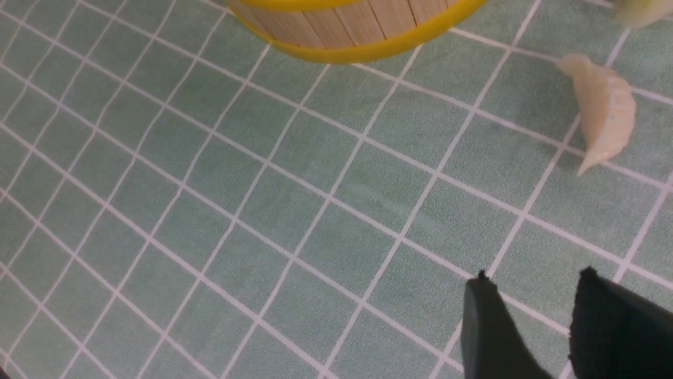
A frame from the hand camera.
<question>Now determine: pixel (x=496, y=266) or pixel (x=242, y=291), which is farther from the camera? Answer in JSON.</question>
<answer>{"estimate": "pixel (x=242, y=291)"}</answer>
<question>Need the closer of pixel (x=600, y=256) and pixel (x=175, y=236) to the camera. Answer in JSON.</question>
<answer>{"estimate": "pixel (x=600, y=256)"}</answer>
<question>From pixel (x=496, y=266), how far is pixel (x=31, y=78), in centimeters? A rough figure will do. Answer in JSON.</question>
<answer>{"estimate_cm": 41}</answer>
<question>How much more depth does pixel (x=31, y=78) have than pixel (x=629, y=232), in centimeters? A rough figure will do. Answer in JSON.</question>
<answer>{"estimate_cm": 19}</answer>
<question>Can you tell how far pixel (x=397, y=71) is from the camera, in centimeters? A rough figure will do. Answer in JSON.</question>
<answer>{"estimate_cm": 28}</answer>
<question>What's the 3D distance pixel (x=175, y=236) to pixel (x=397, y=71), in centimeters? A rough figure will do. Answer in JSON.</question>
<answer>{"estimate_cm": 18}</answer>
